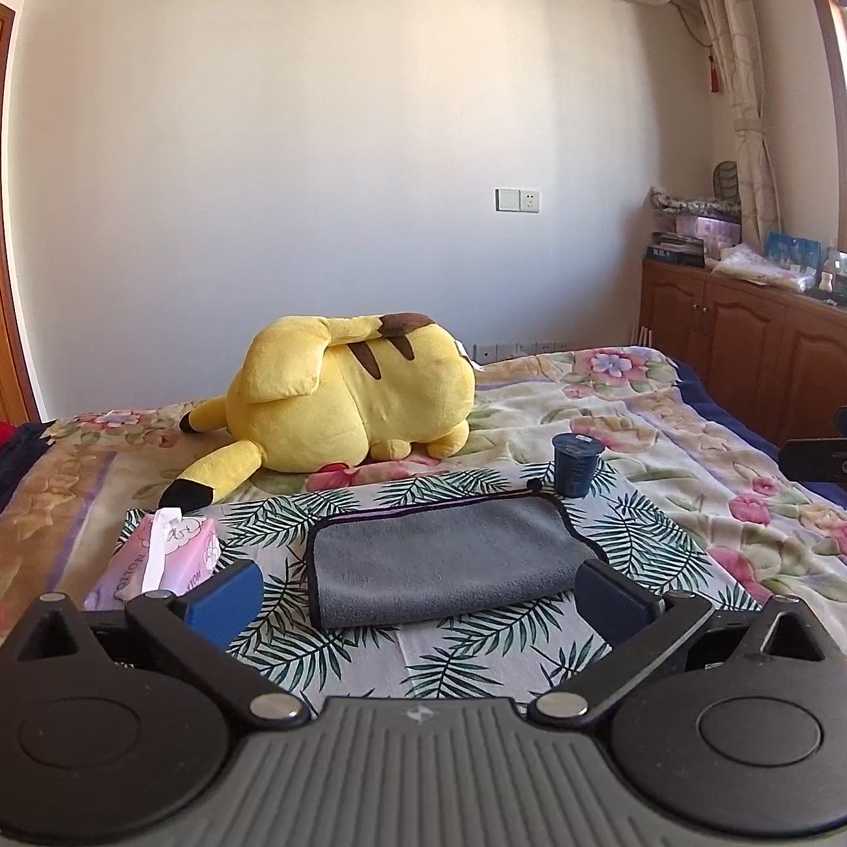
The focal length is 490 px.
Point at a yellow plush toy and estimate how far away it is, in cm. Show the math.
Pixel: (346, 404)
Edges: (294, 316), (324, 467)
Apparent size = √((324 − 294)² + (467 − 316)²) = 154 px
True size ≈ 22.0 cm
Distance from the camera = focal length × true size ÷ apparent size = 490 × 22.0 ÷ 154 = 70.0 cm
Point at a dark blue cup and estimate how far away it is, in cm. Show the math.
Pixel: (574, 466)
Edges: (578, 434), (578, 498)
Apparent size = 498 − 434 = 64 px
True size ≈ 7.9 cm
Distance from the camera = focal length × true size ÷ apparent size = 490 × 7.9 ÷ 64 = 60.5 cm
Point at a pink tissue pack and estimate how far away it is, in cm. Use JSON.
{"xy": [171, 554], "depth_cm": 40.2}
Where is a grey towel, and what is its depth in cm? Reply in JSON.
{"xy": [444, 561], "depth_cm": 46.9}
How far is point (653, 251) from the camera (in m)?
1.653
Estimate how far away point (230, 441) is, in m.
0.773
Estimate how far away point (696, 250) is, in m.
1.448
